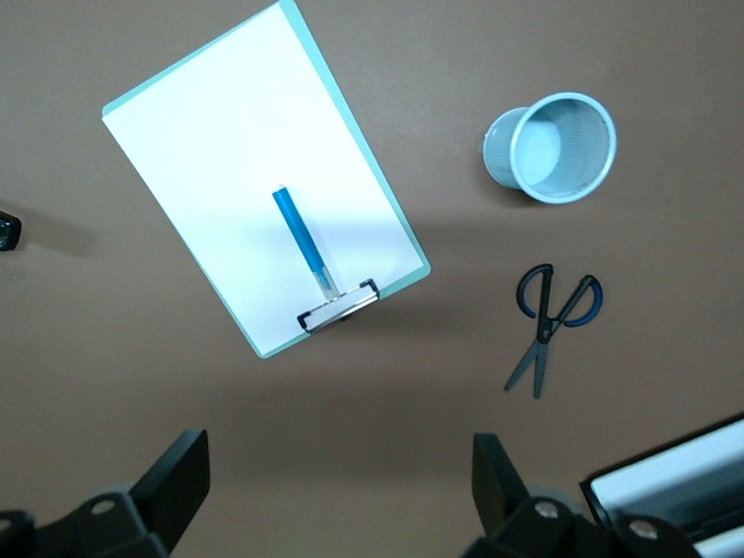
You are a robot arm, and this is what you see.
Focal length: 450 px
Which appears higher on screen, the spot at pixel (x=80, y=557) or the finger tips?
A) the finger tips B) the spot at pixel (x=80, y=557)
A) the finger tips
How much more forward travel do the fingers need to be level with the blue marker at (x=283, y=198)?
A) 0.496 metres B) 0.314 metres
B) 0.314 metres
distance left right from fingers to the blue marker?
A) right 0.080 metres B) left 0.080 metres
B) left 0.080 metres
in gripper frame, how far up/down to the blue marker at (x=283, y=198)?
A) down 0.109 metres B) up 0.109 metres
B) up 0.109 metres
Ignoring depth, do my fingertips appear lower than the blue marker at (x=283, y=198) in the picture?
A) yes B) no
A) yes
